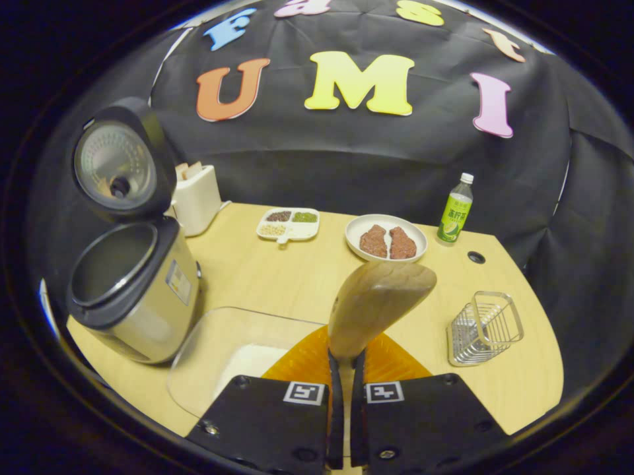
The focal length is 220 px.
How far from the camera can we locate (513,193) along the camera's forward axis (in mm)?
526

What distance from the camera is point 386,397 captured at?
5.2 cm

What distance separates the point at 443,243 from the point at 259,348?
503 millimetres

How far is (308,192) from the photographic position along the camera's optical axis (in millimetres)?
734

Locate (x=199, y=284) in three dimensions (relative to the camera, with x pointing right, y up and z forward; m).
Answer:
(-0.243, -0.105, 0.375)

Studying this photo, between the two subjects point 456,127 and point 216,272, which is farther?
point 456,127

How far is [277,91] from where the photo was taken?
0.546 metres

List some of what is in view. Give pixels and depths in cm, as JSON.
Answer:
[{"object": "table", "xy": [283, 277], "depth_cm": 40.1}, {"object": "wooden spoon", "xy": [376, 305], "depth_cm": 7.4}]

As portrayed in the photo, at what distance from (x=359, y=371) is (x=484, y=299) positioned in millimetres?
397

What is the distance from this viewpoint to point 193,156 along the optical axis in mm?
681

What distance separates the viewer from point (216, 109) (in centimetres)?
57.6

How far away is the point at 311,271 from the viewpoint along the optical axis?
41.5cm

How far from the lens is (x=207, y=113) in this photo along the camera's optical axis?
0.583 meters

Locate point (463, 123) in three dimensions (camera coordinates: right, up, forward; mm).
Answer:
(474, 448, 475)

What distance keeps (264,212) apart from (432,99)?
70.6 cm

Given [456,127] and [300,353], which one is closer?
[300,353]

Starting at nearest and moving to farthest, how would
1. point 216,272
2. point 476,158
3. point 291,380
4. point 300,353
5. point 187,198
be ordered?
point 291,380
point 300,353
point 216,272
point 187,198
point 476,158

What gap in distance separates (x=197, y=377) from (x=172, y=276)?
0.173 metres
